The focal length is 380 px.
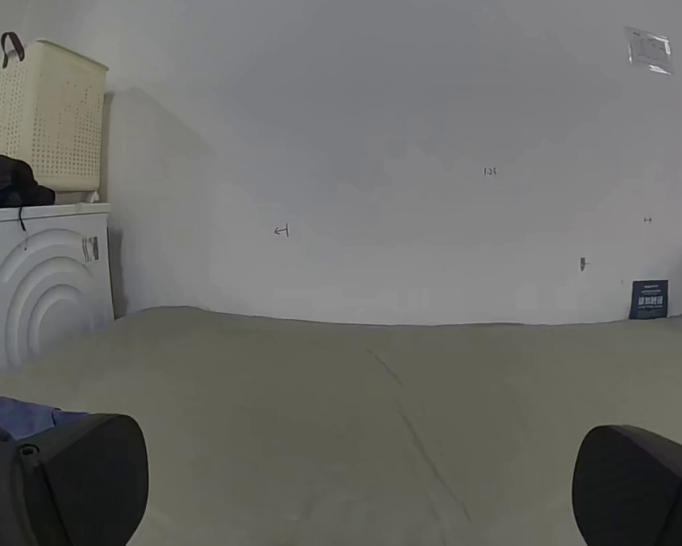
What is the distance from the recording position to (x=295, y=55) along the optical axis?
108.0 centimetres

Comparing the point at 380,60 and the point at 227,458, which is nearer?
the point at 227,458

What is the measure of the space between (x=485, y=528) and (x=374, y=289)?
2.838 feet

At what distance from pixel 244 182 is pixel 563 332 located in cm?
107.5

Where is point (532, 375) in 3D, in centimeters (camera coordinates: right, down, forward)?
(39.0, 21.7, 70.6)

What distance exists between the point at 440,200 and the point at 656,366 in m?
0.750

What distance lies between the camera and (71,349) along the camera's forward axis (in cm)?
76.0

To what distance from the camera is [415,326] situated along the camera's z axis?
3.578ft

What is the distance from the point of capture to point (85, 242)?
3.295 feet

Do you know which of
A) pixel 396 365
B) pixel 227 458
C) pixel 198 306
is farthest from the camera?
pixel 198 306

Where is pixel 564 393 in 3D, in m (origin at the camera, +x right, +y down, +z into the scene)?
(0.410, 0.231, 0.609)

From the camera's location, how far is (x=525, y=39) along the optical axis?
974 mm

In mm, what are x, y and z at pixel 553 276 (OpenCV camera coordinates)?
(671, 19, 1089)

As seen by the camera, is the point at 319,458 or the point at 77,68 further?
the point at 77,68

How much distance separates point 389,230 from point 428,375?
1.685 feet

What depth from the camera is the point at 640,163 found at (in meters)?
0.986

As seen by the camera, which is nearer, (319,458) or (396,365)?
(319,458)

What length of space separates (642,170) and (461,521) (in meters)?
1.253

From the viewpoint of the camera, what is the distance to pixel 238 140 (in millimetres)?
1148

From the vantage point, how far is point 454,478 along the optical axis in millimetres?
422

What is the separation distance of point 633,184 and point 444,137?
0.679 meters

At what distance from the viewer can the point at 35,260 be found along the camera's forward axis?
31.31 inches

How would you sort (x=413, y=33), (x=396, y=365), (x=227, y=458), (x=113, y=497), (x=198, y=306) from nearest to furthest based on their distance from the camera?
1. (x=113, y=497)
2. (x=227, y=458)
3. (x=396, y=365)
4. (x=413, y=33)
5. (x=198, y=306)
